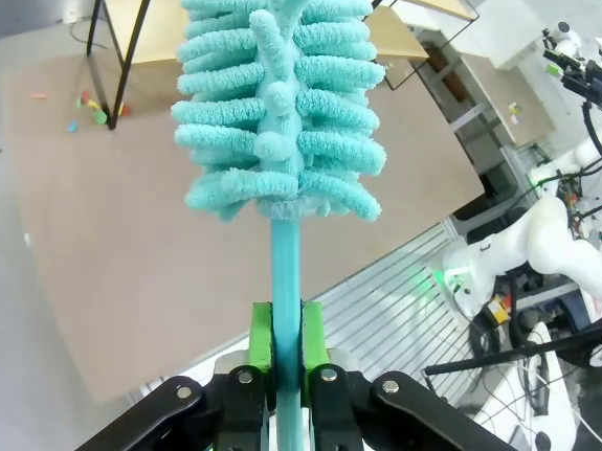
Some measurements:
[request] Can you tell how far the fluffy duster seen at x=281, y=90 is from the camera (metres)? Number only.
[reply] 0.096
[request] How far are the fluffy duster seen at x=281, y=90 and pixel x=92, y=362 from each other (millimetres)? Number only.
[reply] 511
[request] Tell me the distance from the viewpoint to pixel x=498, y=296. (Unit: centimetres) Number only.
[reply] 107.3
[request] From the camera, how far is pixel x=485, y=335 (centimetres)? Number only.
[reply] 106.5
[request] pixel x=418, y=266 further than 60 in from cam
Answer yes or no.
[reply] No
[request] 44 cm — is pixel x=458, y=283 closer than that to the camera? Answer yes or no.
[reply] No
